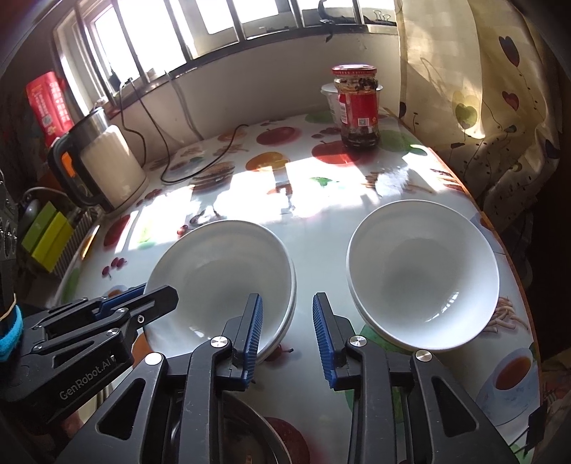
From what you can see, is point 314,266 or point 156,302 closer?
point 156,302

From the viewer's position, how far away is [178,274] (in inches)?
6.23

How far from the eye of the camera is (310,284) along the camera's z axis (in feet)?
0.635

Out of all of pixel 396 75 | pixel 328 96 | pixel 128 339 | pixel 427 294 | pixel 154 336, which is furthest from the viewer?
pixel 396 75

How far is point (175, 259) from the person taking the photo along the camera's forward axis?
0.513ft

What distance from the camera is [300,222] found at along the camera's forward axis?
24.3 cm

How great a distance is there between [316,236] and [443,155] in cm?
37.5

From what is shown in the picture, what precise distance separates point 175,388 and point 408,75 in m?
0.557

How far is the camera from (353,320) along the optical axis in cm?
16.3

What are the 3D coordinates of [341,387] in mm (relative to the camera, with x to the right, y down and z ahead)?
(20, 52, 65)

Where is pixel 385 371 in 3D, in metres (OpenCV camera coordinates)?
(0.034, 0.044, 0.060)

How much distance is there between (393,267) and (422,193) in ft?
0.457

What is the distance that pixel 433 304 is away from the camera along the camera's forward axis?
0.448ft

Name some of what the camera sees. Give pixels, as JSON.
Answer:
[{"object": "cream curtain", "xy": [474, 93]}, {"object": "barred window", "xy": [221, 21]}]

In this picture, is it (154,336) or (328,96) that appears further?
(328,96)

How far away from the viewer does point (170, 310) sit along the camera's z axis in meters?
0.133

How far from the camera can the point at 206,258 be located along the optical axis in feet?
0.548

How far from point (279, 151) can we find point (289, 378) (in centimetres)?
34.4
